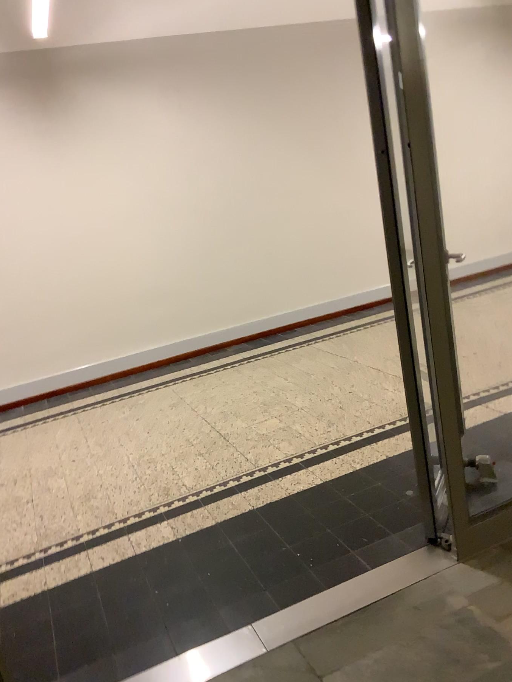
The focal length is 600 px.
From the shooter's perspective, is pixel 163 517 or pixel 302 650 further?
pixel 163 517

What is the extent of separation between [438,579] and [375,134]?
162 centimetres

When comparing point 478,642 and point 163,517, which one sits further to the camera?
point 163,517

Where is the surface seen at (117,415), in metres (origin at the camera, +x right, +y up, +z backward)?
(-1.10, -0.59, -4.82)

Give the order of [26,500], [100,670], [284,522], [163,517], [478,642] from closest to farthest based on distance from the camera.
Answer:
[478,642]
[100,670]
[284,522]
[163,517]
[26,500]

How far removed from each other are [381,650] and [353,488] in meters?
1.07

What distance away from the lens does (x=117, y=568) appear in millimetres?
2715

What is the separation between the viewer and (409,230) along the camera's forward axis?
2061 millimetres

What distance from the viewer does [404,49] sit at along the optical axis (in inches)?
74.6

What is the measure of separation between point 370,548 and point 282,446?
121cm

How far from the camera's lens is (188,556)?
106 inches

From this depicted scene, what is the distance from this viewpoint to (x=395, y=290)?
86.7 inches

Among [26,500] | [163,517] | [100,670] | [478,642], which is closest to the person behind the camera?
[478,642]

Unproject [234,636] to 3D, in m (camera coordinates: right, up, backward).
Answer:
(-0.08, -1.05, -2.16)

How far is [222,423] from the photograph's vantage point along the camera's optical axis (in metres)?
4.17

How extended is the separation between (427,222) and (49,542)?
2395 millimetres

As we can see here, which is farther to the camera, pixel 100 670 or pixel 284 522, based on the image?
pixel 284 522

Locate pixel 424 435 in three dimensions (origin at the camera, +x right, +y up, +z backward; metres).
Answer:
(0.68, -0.38, -2.46)

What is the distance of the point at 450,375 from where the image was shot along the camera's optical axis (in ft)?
7.41

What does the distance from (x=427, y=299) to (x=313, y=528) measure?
121 cm

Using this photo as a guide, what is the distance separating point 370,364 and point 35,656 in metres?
3.22

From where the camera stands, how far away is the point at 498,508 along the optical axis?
254cm

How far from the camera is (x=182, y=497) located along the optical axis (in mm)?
3246
